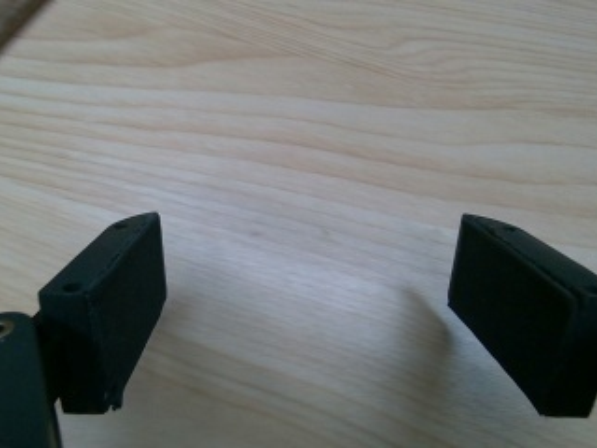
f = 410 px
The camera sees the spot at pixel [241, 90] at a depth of 14.6 cm.
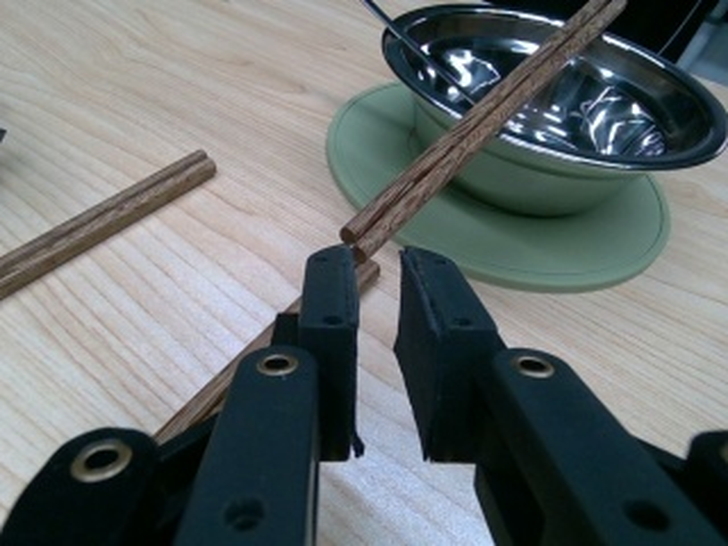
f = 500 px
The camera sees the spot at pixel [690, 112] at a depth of 20.7 cm.
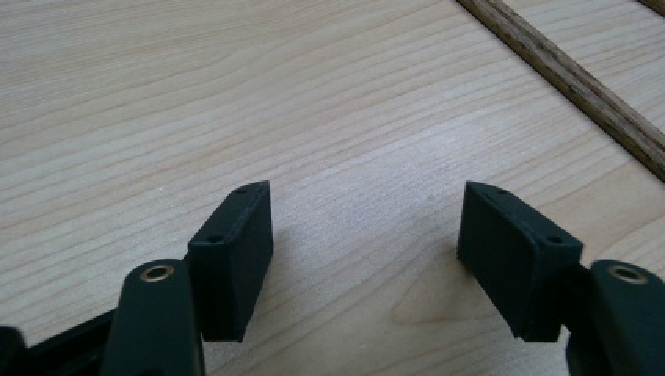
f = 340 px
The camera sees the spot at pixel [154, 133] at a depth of 13.1 cm.
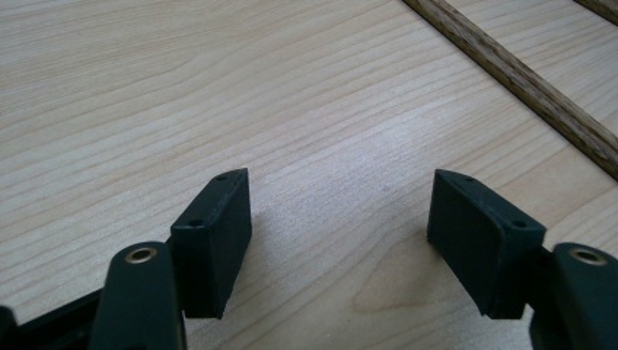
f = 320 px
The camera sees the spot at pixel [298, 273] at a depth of 10.1 cm.
